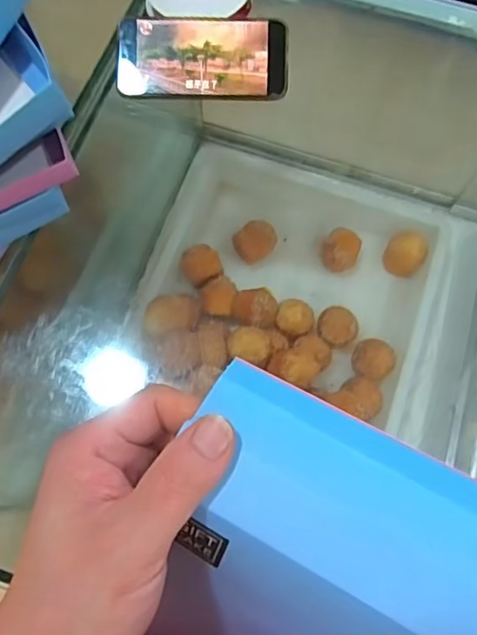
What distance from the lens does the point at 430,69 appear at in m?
1.585

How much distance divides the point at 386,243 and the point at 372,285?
2.57 inches

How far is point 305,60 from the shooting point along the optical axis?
1.688 meters

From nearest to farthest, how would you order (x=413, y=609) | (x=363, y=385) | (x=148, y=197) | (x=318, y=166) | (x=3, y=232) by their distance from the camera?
1. (x=413, y=609)
2. (x=3, y=232)
3. (x=363, y=385)
4. (x=148, y=197)
5. (x=318, y=166)

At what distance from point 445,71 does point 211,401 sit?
64.75 inches

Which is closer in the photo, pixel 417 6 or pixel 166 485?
pixel 166 485

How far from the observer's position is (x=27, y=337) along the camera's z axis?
744mm

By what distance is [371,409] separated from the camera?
721mm

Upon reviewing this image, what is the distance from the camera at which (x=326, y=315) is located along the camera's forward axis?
77.0 cm

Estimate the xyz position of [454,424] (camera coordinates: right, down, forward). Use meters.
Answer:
(0.285, 0.140, 0.731)

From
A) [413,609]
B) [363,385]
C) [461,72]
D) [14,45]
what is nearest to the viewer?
[413,609]

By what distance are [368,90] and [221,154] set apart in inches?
41.52

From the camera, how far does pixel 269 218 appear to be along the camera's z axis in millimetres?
854

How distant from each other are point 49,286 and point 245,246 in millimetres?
284

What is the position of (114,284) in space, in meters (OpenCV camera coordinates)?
(-0.182, -0.048, 0.803)

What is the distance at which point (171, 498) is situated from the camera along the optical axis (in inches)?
7.98

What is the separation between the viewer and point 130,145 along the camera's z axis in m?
0.771

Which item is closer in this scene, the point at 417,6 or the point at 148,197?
the point at 417,6

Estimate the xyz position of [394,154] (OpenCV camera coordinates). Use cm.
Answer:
(48.3, -50.4, 169.8)

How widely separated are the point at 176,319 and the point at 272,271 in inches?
7.54

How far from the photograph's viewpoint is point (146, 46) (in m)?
0.518

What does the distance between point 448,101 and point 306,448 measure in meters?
1.625

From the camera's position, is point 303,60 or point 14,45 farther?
point 303,60
